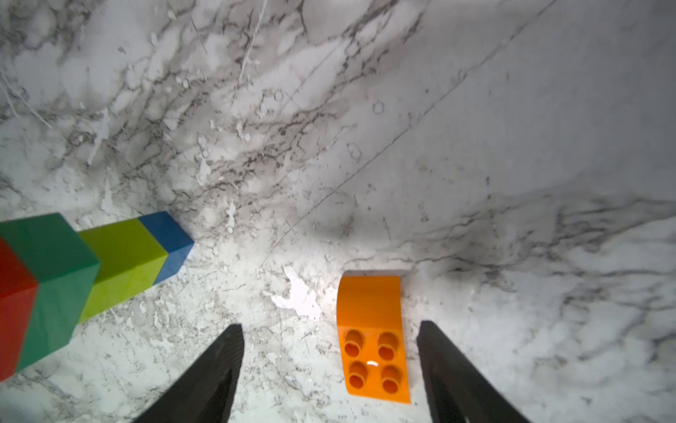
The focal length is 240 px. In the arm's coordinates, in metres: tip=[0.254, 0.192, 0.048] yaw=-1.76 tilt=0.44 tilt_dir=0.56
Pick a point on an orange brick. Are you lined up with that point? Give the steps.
Orange brick: at (369, 295)
Spot straight below the gripper: (346, 304)
Offset right in the image ≈ 0.010 m
Offset up in the image ≈ 0.004 m
Image right, in the arm's axes = (cos(yaw), sin(yaw)) = (cos(-1.76), sin(-1.76)) = (-0.188, -0.982)
Image up, in the arm's axes = (-sin(yaw), cos(yaw)) = (0.982, -0.188)
Move = offset right × image right + offset up × image up = 0.010 × (-0.188, -0.982) + 0.004 × (0.982, -0.188) = (0.002, -0.011) m
New position = tip + move = (0.254, 0.192) + (0.002, -0.011) = (0.256, 0.181) m
Length of the move = √(0.002² + (-0.011)²) = 0.011 m
Lined up (within 0.02 m)? 0.011 < 0.02, so yes
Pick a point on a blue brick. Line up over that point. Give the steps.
Blue brick: at (160, 225)
Spot straight below the gripper: (346, 304)
Offset right in the image ≈ -0.129 m
Offset up in the image ≈ 0.027 m
Image right, in the arm's axes = (cos(yaw), sin(yaw)) = (cos(-1.76), sin(-1.76)) = (-0.188, -0.982)
Image up, in the arm's axes = (-sin(yaw), cos(yaw)) = (0.982, -0.188)
Move = offset right × image right + offset up × image up = -0.129 × (-0.188, -0.982) + 0.027 × (0.982, -0.188) = (0.051, 0.122) m
New position = tip + move = (0.254, 0.192) + (0.051, 0.122) = (0.305, 0.314) m
Length of the move = √(0.051² + 0.122²) = 0.132 m
Lined up before moving (within 0.02 m)? 0.132 ≥ 0.02, so no
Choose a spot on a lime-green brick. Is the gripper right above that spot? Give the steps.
Lime-green brick: at (132, 256)
Spot straight below the gripper: (346, 304)
Offset right in the image ≈ -0.120 m
Offset up in the image ≈ 0.017 m
Image right, in the arm's axes = (cos(yaw), sin(yaw)) = (cos(-1.76), sin(-1.76)) = (-0.188, -0.982)
Image up, in the arm's axes = (-sin(yaw), cos(yaw)) = (0.982, -0.188)
Move = offset right × image right + offset up × image up = -0.120 × (-0.188, -0.982) + 0.017 × (0.982, -0.188) = (0.039, 0.115) m
New position = tip + move = (0.254, 0.192) + (0.039, 0.115) = (0.293, 0.307) m
Length of the move = √(0.039² + 0.115²) = 0.121 m
Lined up (within 0.02 m)? 0.121 ≥ 0.02, so no
